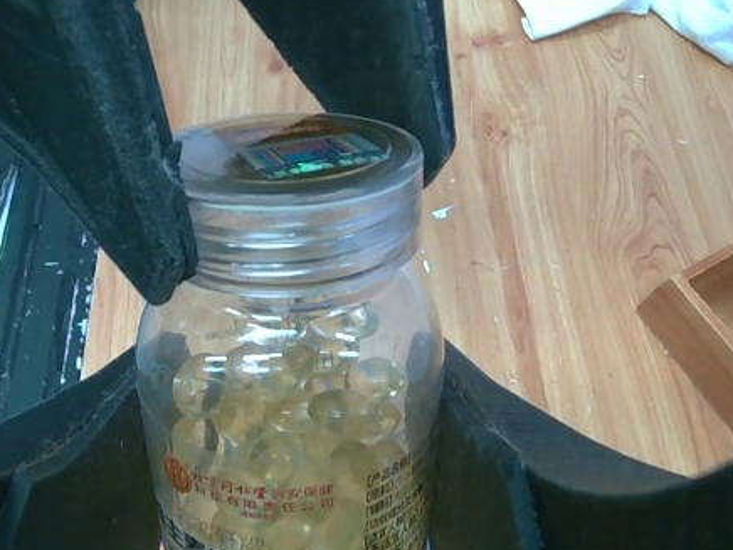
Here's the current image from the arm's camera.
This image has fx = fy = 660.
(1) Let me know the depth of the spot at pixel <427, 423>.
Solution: 0.103 m
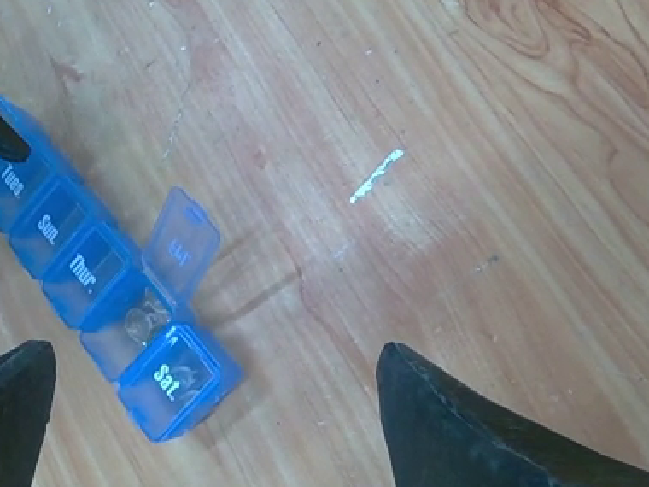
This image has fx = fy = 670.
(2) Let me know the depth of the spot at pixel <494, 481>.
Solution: 0.084 m
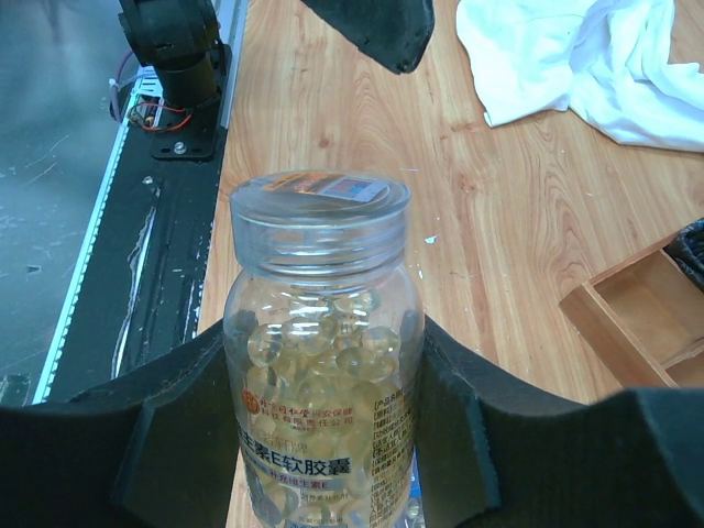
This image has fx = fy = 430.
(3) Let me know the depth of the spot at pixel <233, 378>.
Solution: 0.099 m
